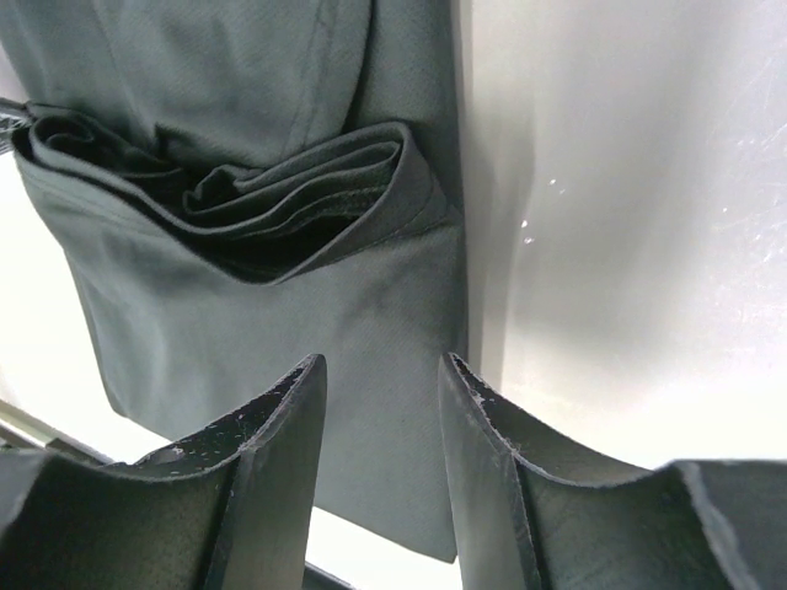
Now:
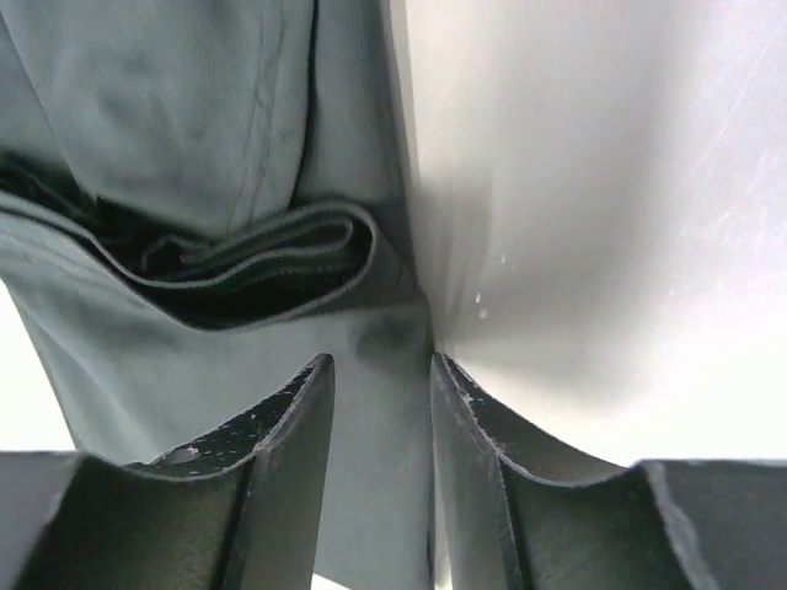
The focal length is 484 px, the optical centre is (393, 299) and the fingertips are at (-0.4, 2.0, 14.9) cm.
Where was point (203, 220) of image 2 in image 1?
[254, 144]
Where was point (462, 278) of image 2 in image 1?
[508, 205]
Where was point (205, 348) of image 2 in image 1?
[246, 292]
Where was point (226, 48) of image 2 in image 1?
out of view
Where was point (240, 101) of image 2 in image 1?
[301, 22]
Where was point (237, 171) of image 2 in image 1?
[294, 94]
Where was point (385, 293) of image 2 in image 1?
[420, 215]
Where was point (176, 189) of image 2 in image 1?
[233, 115]
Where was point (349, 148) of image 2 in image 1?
[405, 64]
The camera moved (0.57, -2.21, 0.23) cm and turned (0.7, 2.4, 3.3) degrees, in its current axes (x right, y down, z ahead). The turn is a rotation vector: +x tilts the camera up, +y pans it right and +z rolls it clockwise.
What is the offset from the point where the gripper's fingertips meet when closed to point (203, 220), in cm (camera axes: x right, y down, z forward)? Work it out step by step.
Same point in image 1: (254, 144)
Lens distortion: small
With the camera's turn undone = (254, 144) rotated by (-0.7, -2.4, -3.3) degrees = (224, 157)
Shift in y = 157 − 220 = -63 px
Pixels from centre = 157 − 299 = -142 px
Depth = (focal length × move down − pixels from centre × move ahead) ÷ shift = (484 × (-2.21) − (-142) × 0.23) ÷ (-63) = (-1069.64 − (-32.66)) ÷ (-63) = -1036.98 ÷ (-63) = 16.5 cm
Right of the camera = (x − centre x) × depth ÷ focal length = (203 − 393) × 16.5 ÷ 484 = -6.5 cm
Down from the camera = (y − centre y) × depth ÷ focal length = (220 − 299) × 16.5 ÷ 484 = -2.7 cm
From the fingertips = (right, down, depth) − fingertips = (-6.5, -2.7, 16.5) − (-0.4, 2.0, 14.9) = (-6.1, -4.7, 1.6) cm
Would closing now pinch that exact spot? no
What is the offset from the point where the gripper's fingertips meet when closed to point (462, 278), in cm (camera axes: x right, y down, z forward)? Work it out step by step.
Same point in image 1: (508, 205)
Lens distortion: small
With the camera's turn undone = (508, 205) rotated by (-0.7, -2.4, -3.3) degrees = (481, 206)
Shift in y = 206 − 278 = -72 px
Pixels from centre = 206 − 299 = -93 px
Depth = (focal length × move down − pixels from centre × move ahead) ÷ shift = (484 × (-2.21) − (-93) × 0.23) ÷ (-72) = (-1069.64 − (-21.39)) ÷ (-72) = -1048.25 ÷ (-72) = 14.6 cm
Right of the camera = (x − centre x) × depth ÷ focal length = (462 − 393) × 14.6 ÷ 484 = 2.1 cm
Down from the camera = (y − centre y) × depth ÷ focal length = (278 − 299) × 14.6 ÷ 484 = -0.6 cm
From the fingertips = (right, down, depth) − fingertips = (2.1, -0.6, 14.6) − (-0.4, 2.0, 14.9) = (2.5, -2.6, -0.3) cm
Would closing now pinch that exact spot? no
